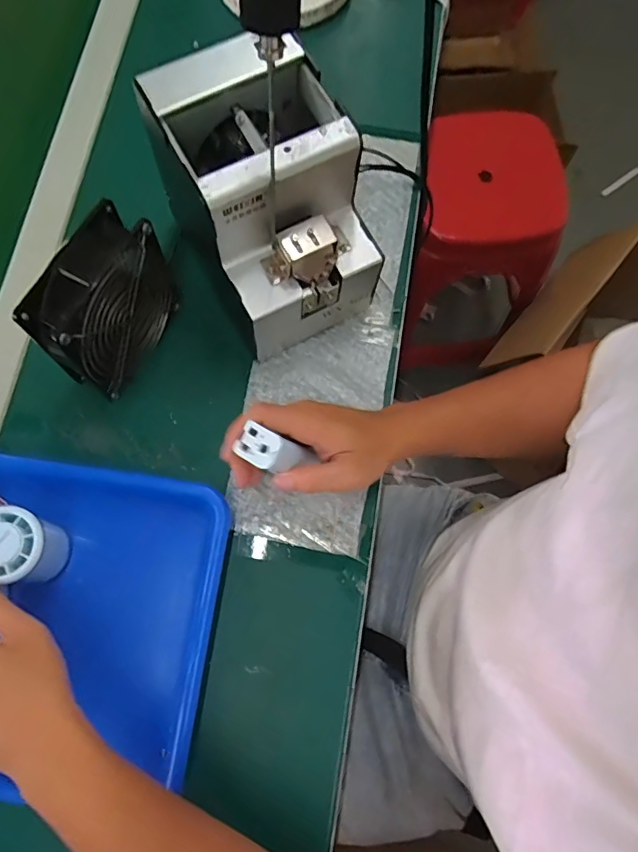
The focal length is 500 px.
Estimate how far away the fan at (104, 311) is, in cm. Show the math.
Edges: (153, 226), (52, 360)
True span ≈ 14.0 cm
Span in the image = sqrt((153 - 52)^2 + (360 - 226)^2) = 168 px
Depth = focal length * true span / span in the image = 500 * 14.0 / 168 = 41.7 cm
